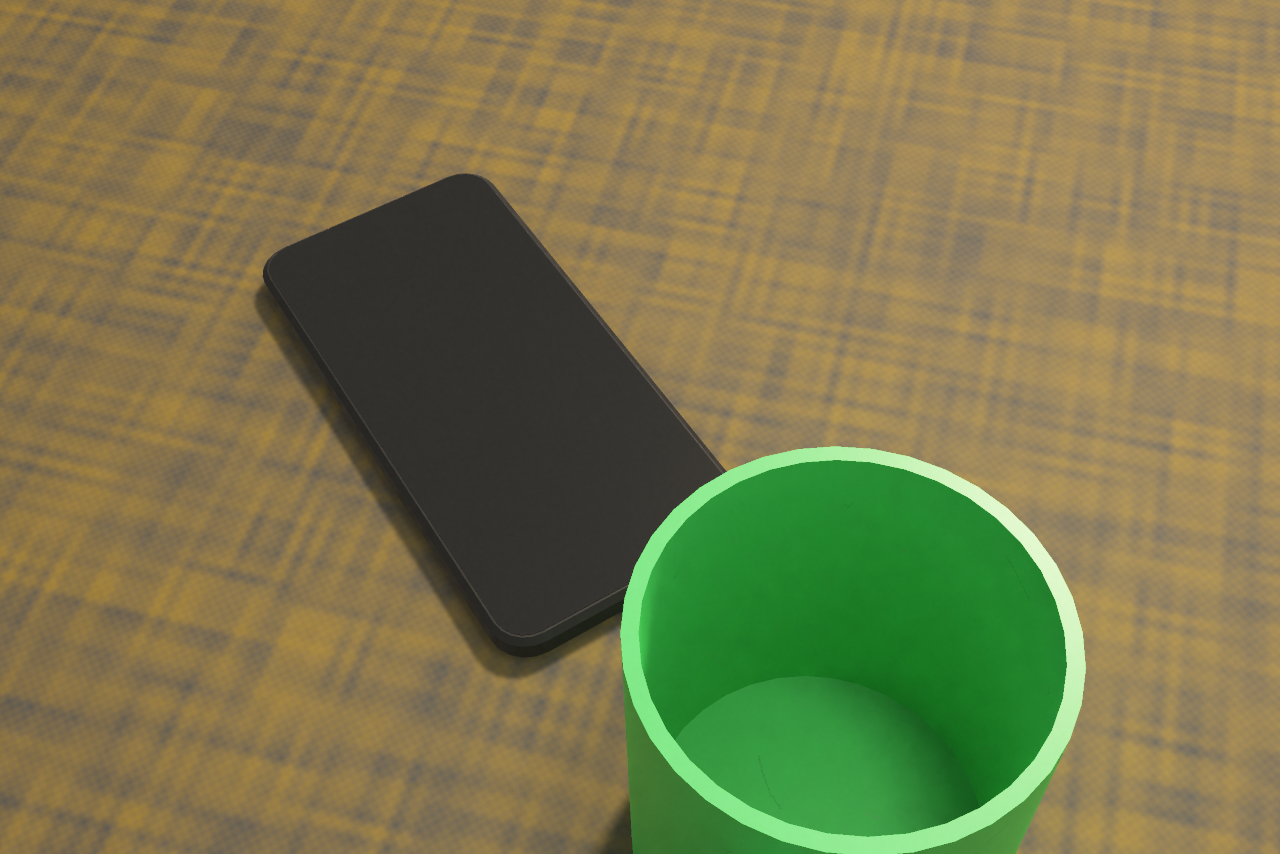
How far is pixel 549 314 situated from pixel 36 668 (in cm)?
15.0

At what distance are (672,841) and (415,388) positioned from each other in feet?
0.522

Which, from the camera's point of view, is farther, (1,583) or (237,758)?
(1,583)

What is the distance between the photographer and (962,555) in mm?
283

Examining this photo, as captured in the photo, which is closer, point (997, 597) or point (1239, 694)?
point (997, 597)

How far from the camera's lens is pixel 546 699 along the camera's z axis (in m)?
0.343

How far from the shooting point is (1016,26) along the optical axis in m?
0.479

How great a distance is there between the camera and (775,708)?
1.104ft

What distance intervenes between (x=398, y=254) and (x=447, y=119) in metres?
0.063

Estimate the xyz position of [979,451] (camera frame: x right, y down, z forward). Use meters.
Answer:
(0.084, 0.006, 0.382)

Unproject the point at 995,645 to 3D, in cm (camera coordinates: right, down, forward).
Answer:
(6.7, 4.1, 28.9)

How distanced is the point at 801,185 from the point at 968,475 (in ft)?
0.351

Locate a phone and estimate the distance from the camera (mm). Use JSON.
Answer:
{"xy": [492, 404], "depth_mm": 383}

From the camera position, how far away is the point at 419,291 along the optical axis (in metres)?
0.406

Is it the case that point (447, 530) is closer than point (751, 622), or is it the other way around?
point (751, 622)

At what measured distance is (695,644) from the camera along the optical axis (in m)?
0.309

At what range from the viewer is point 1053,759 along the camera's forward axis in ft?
0.788

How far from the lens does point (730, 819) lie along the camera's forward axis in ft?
0.776
